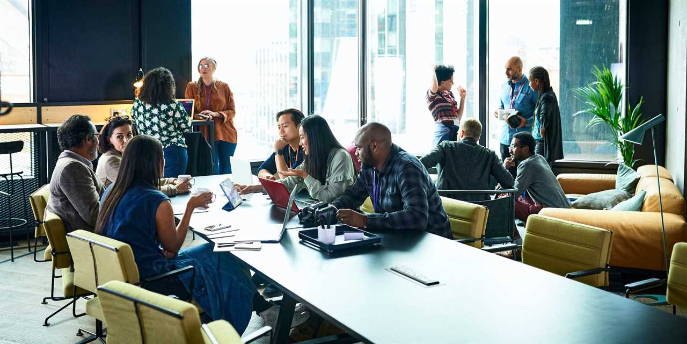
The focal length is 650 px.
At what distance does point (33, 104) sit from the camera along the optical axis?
6.88 m

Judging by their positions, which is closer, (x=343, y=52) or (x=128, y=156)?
(x=128, y=156)

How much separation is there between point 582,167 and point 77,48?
6.07m

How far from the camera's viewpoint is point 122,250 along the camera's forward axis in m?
2.81

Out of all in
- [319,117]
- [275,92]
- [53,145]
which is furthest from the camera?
[275,92]

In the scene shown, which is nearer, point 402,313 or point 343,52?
point 402,313

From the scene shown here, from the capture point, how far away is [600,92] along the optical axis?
24.6 feet

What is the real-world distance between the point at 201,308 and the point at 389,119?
638 cm

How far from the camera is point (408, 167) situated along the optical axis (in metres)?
3.52

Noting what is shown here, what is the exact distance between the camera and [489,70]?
8531 millimetres

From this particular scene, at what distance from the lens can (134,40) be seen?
7.68 metres

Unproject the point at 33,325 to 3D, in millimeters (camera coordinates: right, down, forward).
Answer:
(-1947, 964, 4090)

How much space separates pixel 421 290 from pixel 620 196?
13.3 ft

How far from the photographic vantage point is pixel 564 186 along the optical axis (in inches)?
277

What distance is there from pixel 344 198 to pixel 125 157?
130cm

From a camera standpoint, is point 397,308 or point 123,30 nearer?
point 397,308

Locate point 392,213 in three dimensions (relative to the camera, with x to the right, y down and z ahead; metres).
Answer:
(0.25, 0.21, 3.34)

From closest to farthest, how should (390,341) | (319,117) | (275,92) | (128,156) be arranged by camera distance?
(390,341)
(128,156)
(319,117)
(275,92)

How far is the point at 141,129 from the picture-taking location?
6246 mm

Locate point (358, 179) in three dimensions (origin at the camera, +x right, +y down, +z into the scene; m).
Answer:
(0.09, 0.05, 3.90)

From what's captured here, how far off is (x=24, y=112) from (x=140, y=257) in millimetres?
4522

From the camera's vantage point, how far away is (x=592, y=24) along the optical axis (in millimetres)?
7957

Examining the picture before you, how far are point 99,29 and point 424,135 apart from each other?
444 centimetres
